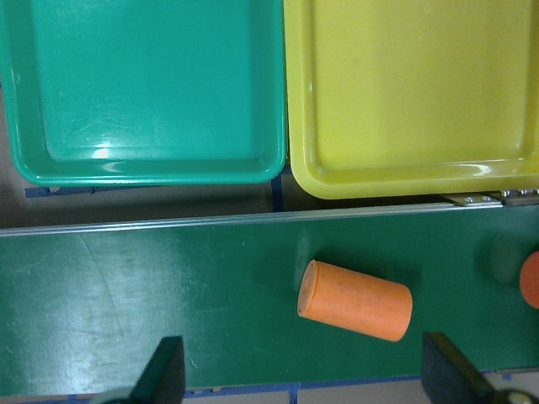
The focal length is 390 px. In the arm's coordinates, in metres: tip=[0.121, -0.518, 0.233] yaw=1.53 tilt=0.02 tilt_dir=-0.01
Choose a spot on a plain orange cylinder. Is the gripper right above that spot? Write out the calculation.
Plain orange cylinder: at (358, 302)
Going straight down, the gripper lands at: (285, 243)
Error right in the image ≈ 0.056 m
Error up in the image ≈ -0.042 m
Image right, in the arm's axes = (cos(yaw), sin(yaw)) = (cos(1.53), sin(1.53)) = (0.041, 0.999)
Image up, in the arm's axes = (-sin(yaw), cos(yaw)) = (-0.999, 0.041)
Move = error right × image right + error up × image up = 0.056 × (0.041, 0.999) + (-0.042) × (-0.999, 0.041) = (0.044, 0.054) m
New position = tip + move = (0.121, -0.518) + (0.044, 0.054) = (0.165, -0.464) m
Length of the move = √(0.044² + 0.054²) = 0.070 m
Lined up (within 0.02 m)? 0.070 ≥ 0.02, so no
